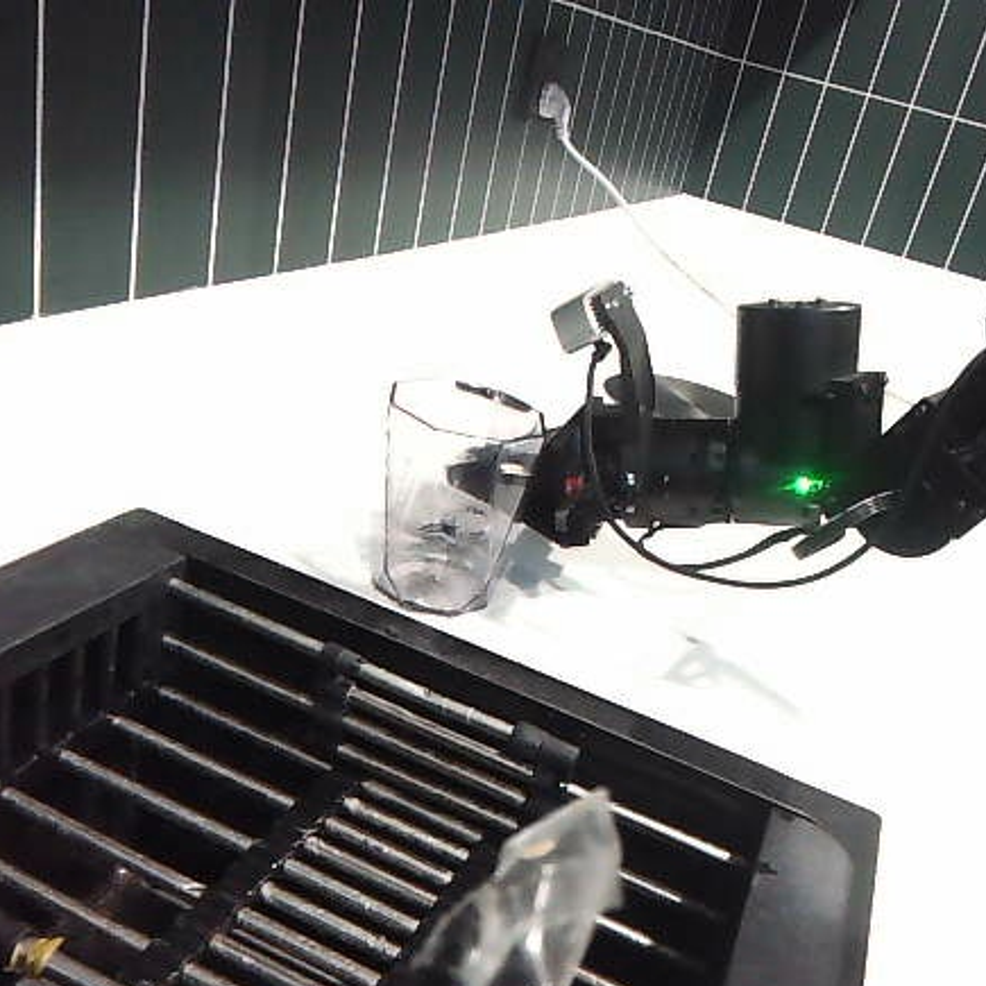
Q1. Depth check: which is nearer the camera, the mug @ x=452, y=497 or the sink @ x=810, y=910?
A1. sink

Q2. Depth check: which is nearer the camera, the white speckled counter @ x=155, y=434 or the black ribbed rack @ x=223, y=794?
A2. black ribbed rack

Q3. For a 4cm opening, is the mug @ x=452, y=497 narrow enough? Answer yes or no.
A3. no

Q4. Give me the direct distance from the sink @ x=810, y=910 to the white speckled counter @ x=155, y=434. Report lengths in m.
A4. 0.469

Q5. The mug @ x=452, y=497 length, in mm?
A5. 116

